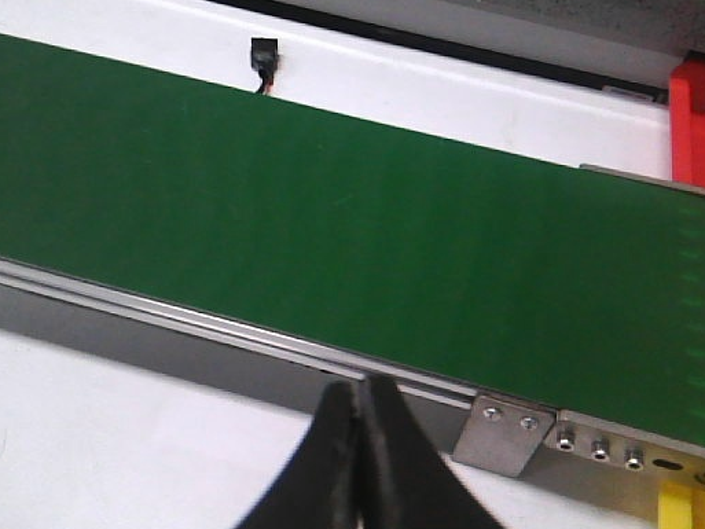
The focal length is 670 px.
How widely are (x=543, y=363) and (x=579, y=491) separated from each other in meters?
0.083

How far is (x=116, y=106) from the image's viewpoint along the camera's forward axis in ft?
1.233

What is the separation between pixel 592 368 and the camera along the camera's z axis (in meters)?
0.294

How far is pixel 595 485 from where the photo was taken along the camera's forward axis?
13.20 inches

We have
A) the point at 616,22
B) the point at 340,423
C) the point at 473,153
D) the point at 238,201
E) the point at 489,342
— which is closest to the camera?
the point at 340,423

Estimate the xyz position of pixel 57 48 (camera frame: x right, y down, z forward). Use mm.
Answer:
(-175, -128, 403)

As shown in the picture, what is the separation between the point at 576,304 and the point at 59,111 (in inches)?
11.33

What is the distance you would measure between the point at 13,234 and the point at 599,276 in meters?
0.278

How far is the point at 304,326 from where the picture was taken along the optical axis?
0.298 metres

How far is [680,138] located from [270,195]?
28.6 centimetres

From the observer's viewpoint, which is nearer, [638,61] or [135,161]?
[135,161]

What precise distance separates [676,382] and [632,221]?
91mm

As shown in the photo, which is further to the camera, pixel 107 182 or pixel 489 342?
pixel 107 182

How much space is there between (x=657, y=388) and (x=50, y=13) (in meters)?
0.512

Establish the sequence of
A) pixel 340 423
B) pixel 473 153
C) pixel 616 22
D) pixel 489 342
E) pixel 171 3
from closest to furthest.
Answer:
pixel 340 423 < pixel 489 342 < pixel 473 153 < pixel 616 22 < pixel 171 3

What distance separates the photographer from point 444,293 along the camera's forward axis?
0.313 m

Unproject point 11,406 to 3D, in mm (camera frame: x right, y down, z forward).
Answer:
(-169, 70, 342)

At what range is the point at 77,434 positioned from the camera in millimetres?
335

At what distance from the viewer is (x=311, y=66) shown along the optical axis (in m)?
0.519

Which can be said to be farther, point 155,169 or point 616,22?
point 616,22

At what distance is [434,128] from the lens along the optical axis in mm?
485

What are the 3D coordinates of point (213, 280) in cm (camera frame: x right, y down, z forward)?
(-6.3, 0.7, 31.0)

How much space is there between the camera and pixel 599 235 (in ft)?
1.117
